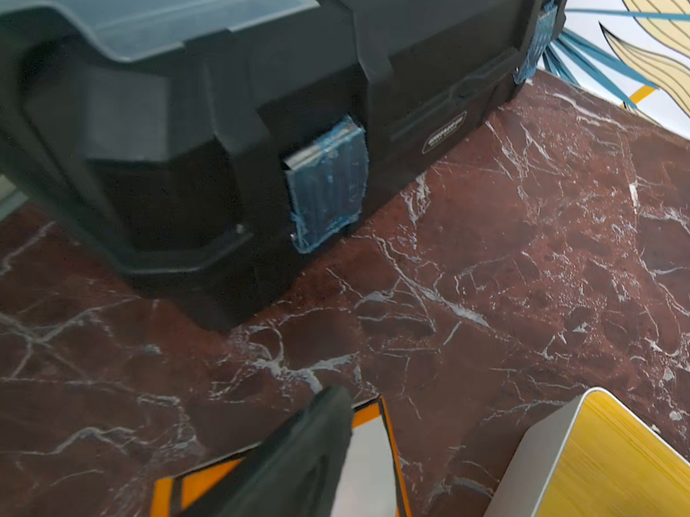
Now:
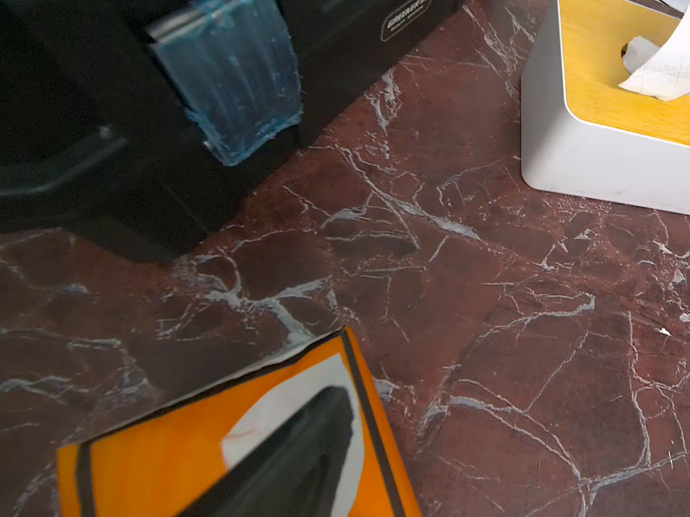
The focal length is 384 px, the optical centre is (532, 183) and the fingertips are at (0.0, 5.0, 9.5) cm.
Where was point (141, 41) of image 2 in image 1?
[281, 169]
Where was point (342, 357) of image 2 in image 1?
[381, 421]
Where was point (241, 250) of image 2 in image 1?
[286, 324]
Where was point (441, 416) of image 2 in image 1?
[444, 496]
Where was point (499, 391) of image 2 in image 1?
[498, 476]
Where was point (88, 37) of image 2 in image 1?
[257, 169]
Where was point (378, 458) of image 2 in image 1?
out of view
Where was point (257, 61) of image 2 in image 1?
[343, 178]
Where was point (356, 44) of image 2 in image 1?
[404, 157]
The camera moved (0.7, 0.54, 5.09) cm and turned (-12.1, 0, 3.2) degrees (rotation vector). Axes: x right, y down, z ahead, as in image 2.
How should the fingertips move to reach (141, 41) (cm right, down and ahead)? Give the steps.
In image 1: (281, 169)
Lens distortion: small
Corrected for the turn = (281, 169) rotated by (12.1, 0, -3.2) degrees = (272, 101)
Shift in x = 272 - 141 = 131 px
Pixels from centre = 272 - 532 = -260 px
Depth = (focal length × move right - pixels from centre × move ahead) / shift = (384 × 0.7 - (-260) × 5.09) / 131 = (268.8 - (-1323.4)) / 131 = 1592.2 / 131 = 12.2 cm
Right of the camera ≈ -12.5 cm
Down from the camera ≈ -4.2 cm
Offset = (right, down, depth) - fingertips = (-12.5, -4.2, 12.2) - (0.0, 5.0, 9.5) = (-12.5, -9.2, 2.7) cm
Would the fingertips close on that exact spot? no
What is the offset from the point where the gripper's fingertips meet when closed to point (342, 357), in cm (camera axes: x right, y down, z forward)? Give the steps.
In image 1: (381, 421)
Lens distortion: small
Corrected for the turn = (381, 421) rotated by (12.1, 0, -3.2) degrees = (406, 327)
Shift in x = 406 - 342 = 64 px
Pixels from centre = 406 - 532 = -126 px
Depth = (focal length × move right - pixels from centre × move ahead) / shift = (384 × 0.7 - (-126) × 5.09) / 64 = (268.8 - (-641.34)) / 64 = 910.14 / 64 = 14.2 cm
Right of the camera ≈ -7.0 cm
Down from the camera ≈ 6.0 cm
Offset = (right, down, depth) - fingertips = (-7.0, 6.0, 14.2) - (0.0, 5.0, 9.5) = (-7.0, 1.0, 4.7) cm
Would the fingertips close on that exact spot? no
